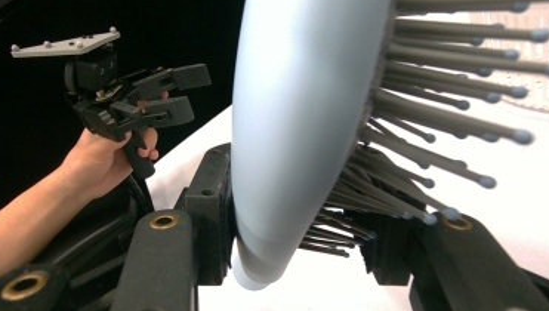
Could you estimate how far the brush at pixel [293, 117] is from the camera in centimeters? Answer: 4.9 cm from the camera.
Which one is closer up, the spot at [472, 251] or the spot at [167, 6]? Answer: The closer one is the spot at [472, 251].
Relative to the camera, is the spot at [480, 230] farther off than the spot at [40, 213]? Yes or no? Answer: No.
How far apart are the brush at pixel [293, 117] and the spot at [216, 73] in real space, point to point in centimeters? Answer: That's roughly 114.9 cm.
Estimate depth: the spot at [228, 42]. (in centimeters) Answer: Roughly 112.4 cm from the viewpoint.
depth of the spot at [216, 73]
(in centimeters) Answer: The spot at [216, 73] sits about 114.3 cm away.
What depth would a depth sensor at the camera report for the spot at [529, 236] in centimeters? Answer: It's about 19.2 cm away.
